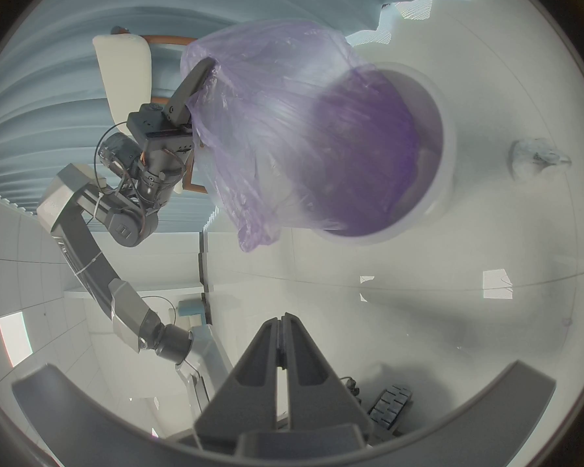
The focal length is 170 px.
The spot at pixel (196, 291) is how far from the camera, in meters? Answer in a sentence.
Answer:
From where the picture was taken, the spot at pixel (196, 291) is about 3.016 m away.
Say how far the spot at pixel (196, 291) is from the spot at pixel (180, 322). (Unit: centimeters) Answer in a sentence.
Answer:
Measured in 3D, the distance from the spot at pixel (196, 291) to the spot at pixel (180, 322) is 67.5 cm.
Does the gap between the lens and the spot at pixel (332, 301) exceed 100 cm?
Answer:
Nope
